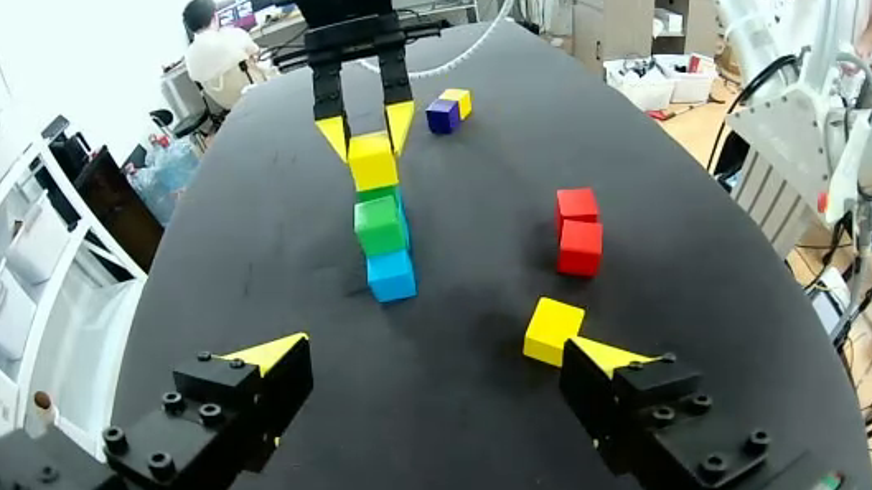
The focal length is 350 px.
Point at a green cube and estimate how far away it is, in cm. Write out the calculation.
Position in the image: (376, 218)
Opposite edges: (372, 201), (386, 253)
Span in pixels = sqrt((386 - 372)^2 + (253 - 201)^2) = 54 px
Physical span ≈ 4.0 cm
Distance = focal length * physical span / span in pixels = 350 * 4.0 / 54 = 25.9 cm
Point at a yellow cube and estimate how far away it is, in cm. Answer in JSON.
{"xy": [556, 322], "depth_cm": 19.7}
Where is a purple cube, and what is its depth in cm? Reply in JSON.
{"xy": [442, 114], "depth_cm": 40.2}
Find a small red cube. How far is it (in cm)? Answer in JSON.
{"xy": [581, 238], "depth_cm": 23.9}
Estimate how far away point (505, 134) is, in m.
0.40
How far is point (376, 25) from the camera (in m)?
0.24
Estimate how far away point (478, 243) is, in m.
0.29
